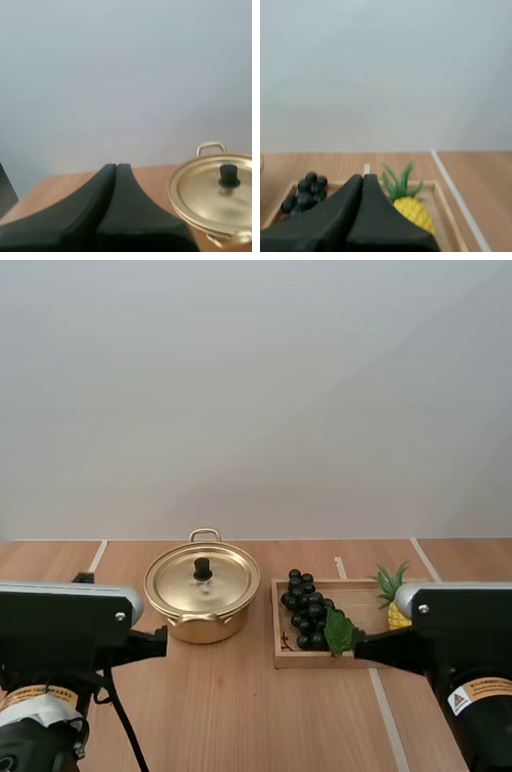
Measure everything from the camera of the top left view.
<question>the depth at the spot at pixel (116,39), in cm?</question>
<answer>42.4 centimeters</answer>
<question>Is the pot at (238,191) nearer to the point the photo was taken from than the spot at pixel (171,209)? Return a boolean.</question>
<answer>true</answer>
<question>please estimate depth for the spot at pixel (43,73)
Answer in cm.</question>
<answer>47.8 centimeters</answer>
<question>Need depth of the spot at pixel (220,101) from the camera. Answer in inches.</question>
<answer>16.9 inches</answer>
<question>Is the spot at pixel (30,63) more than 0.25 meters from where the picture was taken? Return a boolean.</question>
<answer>true</answer>
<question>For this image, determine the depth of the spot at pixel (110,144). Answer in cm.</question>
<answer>51.3 centimeters</answer>
